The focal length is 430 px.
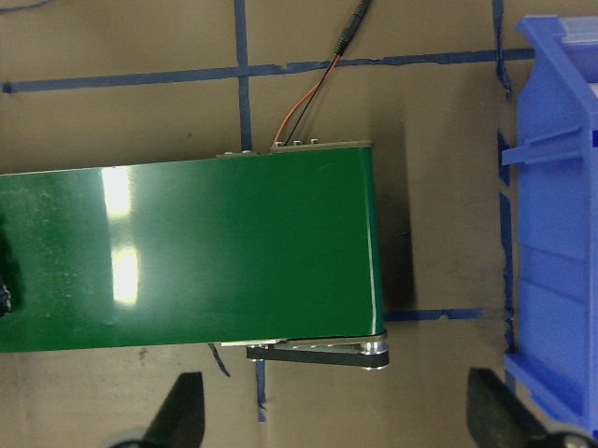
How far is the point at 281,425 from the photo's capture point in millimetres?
432

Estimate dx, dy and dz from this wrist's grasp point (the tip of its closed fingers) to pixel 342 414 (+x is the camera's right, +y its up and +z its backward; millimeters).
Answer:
(29, -130, -267)

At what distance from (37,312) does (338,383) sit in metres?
0.278

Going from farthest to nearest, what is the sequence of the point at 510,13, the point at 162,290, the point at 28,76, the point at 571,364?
the point at 28,76 > the point at 510,13 > the point at 162,290 > the point at 571,364

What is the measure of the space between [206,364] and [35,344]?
0.494 ft

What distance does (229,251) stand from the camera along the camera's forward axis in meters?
0.354

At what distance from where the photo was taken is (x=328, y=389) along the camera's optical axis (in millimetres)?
427

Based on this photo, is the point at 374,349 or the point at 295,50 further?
the point at 295,50

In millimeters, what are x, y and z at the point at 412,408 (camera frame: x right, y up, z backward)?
(108, -179, -422)

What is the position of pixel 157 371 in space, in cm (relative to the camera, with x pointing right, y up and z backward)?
(-14.4, -14.9, -43.6)

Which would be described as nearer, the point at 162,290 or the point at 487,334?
the point at 162,290

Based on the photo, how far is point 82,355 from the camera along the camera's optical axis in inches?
17.32

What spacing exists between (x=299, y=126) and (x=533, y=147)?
200 millimetres

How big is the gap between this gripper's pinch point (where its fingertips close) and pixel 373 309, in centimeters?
19.4

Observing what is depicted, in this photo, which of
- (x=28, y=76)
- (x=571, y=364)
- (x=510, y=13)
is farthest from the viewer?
(x=28, y=76)

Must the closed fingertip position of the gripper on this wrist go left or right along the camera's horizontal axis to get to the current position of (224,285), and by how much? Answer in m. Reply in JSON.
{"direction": "left", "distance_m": 0.074}

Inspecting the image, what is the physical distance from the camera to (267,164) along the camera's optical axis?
0.346 metres

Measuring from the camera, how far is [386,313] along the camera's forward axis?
0.417 m

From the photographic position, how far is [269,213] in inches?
13.78

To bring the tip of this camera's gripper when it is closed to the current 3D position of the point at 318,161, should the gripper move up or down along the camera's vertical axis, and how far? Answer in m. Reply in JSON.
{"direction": "up", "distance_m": 0.107}

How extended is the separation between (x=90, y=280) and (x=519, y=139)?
0.391 m

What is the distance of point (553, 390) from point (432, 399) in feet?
0.402

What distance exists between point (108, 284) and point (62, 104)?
7.69 inches

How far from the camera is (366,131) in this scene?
40.8 cm

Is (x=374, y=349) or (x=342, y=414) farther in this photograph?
(x=342, y=414)

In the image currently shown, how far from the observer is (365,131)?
40.8cm

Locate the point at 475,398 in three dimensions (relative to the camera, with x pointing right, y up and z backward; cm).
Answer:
(5.6, -5.6, -13.9)
